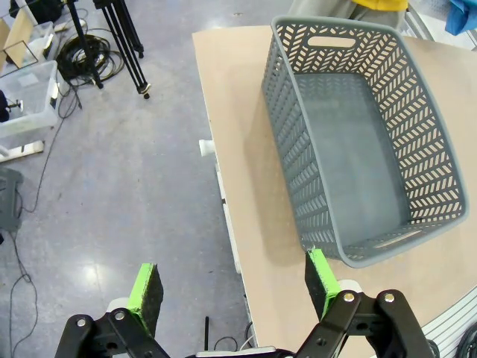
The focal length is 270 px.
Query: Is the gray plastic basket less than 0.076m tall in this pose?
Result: Nope.
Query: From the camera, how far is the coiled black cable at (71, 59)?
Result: 1.349m.
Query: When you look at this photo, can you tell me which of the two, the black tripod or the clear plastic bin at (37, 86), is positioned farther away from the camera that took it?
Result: The clear plastic bin.
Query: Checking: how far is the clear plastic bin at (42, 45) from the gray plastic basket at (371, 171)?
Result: 1.914m.
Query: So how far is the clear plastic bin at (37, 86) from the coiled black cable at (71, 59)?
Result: 0.279m.
